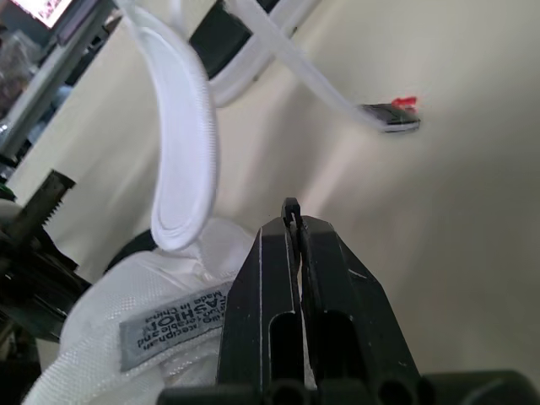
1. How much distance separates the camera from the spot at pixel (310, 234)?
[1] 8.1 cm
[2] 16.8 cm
1
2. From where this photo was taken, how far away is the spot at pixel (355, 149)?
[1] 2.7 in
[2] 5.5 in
2
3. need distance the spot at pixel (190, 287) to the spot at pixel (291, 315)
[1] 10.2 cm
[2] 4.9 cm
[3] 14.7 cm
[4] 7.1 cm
2
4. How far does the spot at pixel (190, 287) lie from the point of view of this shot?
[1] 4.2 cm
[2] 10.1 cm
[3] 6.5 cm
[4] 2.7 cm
2
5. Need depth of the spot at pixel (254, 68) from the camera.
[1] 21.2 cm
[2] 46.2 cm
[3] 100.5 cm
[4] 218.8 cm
1
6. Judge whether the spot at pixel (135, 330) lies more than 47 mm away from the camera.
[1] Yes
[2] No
1
